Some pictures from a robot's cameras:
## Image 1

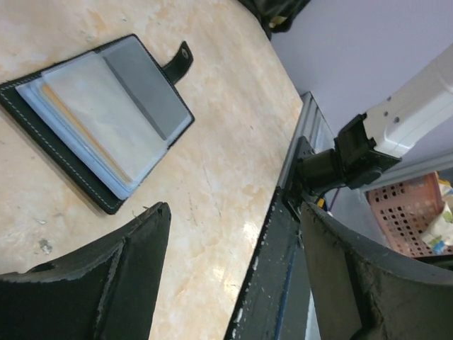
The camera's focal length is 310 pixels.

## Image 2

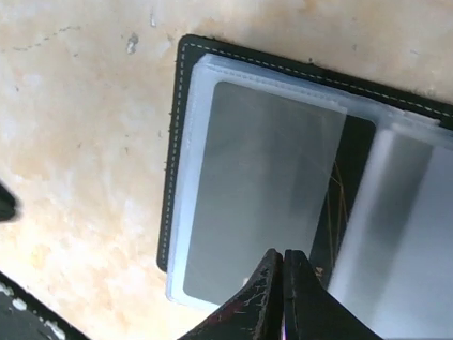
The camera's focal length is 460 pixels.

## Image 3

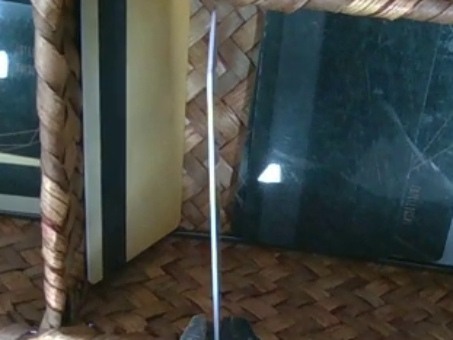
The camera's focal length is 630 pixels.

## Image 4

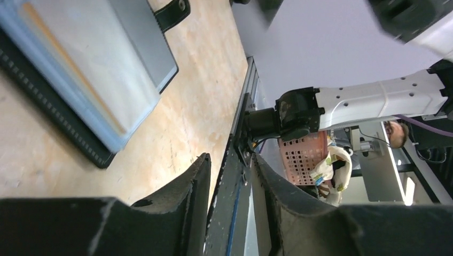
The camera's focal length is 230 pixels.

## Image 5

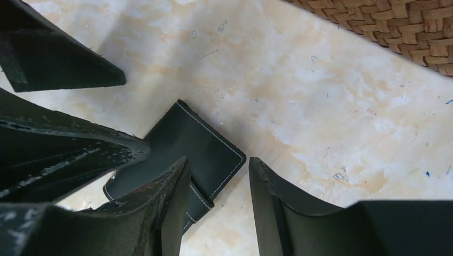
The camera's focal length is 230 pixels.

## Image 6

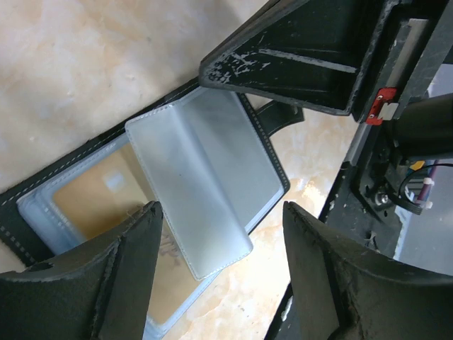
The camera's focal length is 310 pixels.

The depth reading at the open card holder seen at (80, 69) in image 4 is 0.136 metres.
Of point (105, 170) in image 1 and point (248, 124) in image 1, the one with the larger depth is point (248, 124) in image 1.
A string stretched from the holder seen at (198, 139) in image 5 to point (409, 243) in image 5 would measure 0.160 metres.
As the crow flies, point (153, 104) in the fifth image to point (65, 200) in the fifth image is 0.131 metres.
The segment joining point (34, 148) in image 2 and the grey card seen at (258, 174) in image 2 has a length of 0.140 metres.
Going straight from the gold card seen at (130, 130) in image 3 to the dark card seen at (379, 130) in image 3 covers 0.082 metres.
